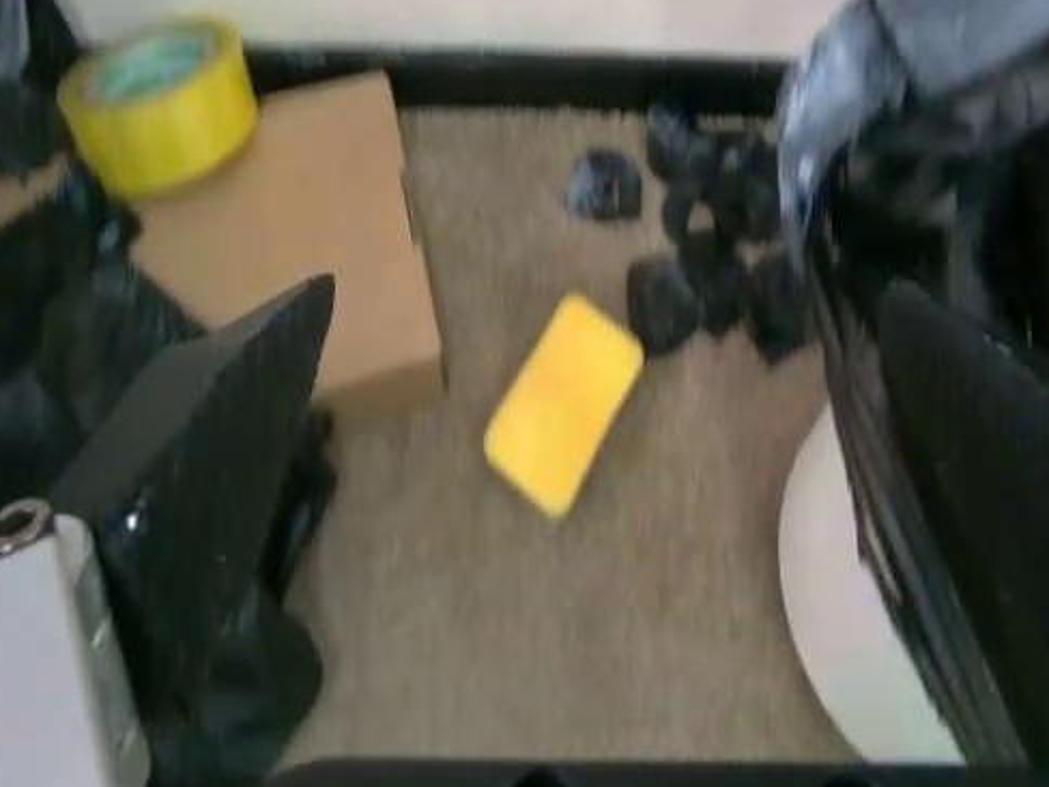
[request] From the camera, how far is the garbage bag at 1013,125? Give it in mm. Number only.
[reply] 258
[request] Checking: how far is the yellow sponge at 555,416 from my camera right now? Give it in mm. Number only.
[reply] 493
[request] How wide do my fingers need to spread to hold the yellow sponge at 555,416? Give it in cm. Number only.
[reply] 6.8
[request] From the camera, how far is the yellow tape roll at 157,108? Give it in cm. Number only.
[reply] 46.1
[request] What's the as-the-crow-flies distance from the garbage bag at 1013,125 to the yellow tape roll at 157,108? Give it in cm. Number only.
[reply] 48.0
